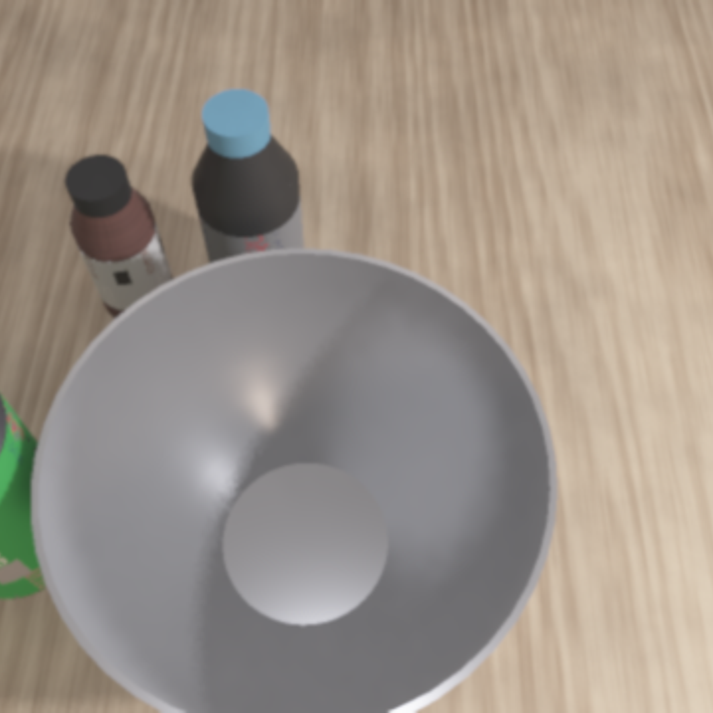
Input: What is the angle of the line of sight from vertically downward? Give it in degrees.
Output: About 30°.
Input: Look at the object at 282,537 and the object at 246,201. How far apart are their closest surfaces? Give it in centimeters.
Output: About 2.8 centimetres.
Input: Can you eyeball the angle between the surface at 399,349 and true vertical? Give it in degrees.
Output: About 25°.
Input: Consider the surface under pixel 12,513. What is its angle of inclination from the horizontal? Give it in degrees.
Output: About 90°.
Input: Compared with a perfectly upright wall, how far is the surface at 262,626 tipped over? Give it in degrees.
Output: About 47°.
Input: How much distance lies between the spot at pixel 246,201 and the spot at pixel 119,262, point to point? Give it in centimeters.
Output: About 8.4 centimetres.
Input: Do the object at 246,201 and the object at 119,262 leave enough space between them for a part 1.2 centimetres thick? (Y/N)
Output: Y.
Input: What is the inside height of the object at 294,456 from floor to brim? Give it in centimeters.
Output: About 10.4 centimetres.
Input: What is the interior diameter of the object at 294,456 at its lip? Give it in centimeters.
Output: About 19.7 centimetres.
